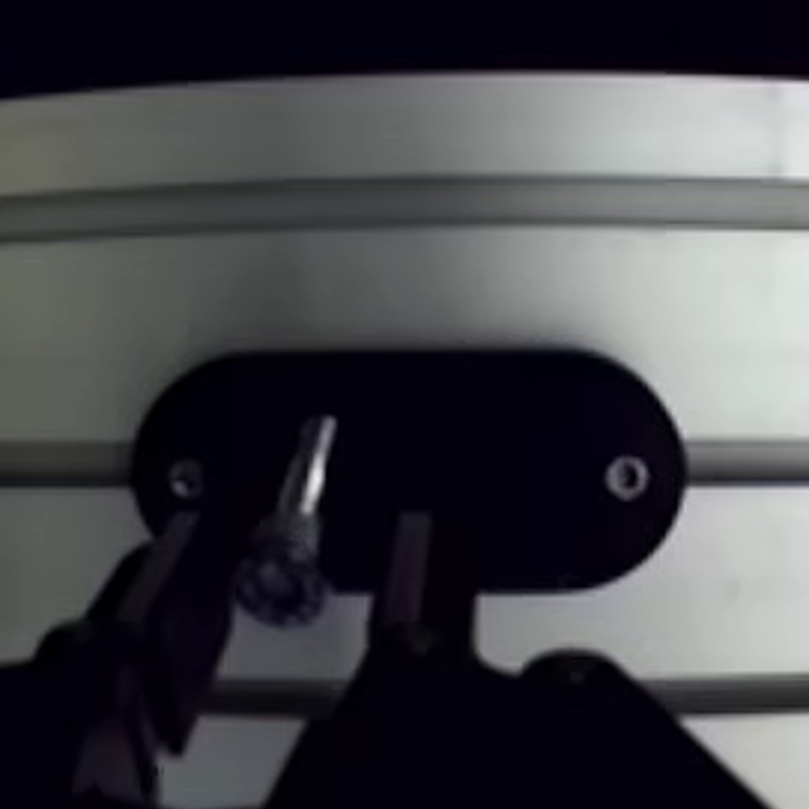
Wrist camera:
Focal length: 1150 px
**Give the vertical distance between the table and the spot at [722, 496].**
0 mm

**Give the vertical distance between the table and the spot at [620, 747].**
109 mm

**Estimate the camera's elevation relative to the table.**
215 mm

